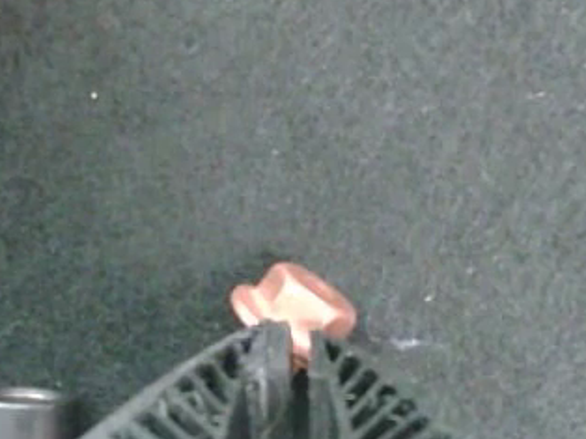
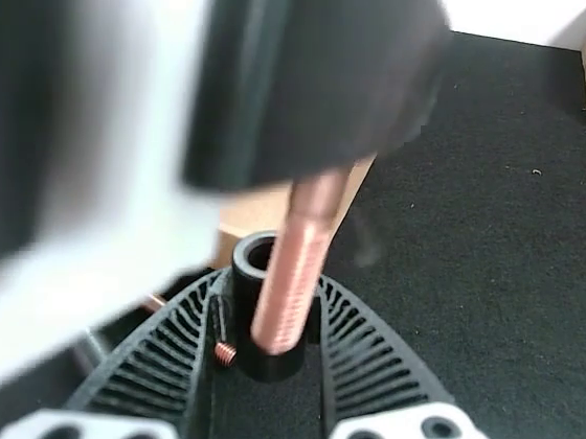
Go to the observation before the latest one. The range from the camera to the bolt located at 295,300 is 5.2 inches.
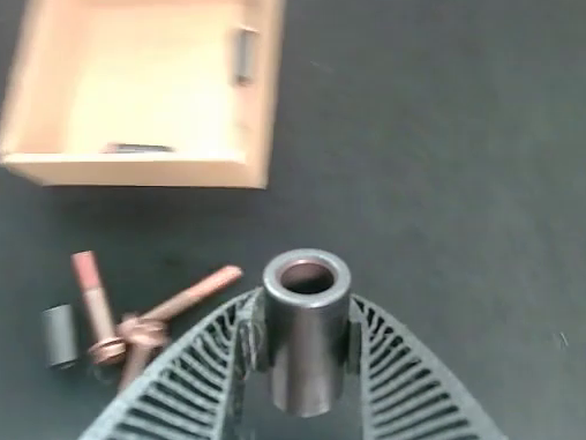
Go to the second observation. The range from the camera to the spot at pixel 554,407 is 8.4 inches.
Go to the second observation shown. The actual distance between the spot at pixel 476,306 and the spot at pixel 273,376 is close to 6.2 inches.
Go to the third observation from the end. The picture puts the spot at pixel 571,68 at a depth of 5.3 inches.
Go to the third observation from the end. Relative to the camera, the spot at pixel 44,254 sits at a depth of 6.2 inches.
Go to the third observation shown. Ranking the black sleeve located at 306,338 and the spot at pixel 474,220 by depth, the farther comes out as the spot at pixel 474,220.
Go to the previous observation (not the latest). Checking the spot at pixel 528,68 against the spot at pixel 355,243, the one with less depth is the spot at pixel 355,243.
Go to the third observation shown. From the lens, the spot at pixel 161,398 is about 3.7 inches away.
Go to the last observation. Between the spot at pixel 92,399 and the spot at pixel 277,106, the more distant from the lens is the spot at pixel 277,106.
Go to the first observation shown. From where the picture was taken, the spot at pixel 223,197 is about 5.9 inches away.
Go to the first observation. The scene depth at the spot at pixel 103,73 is 6.2 inches.
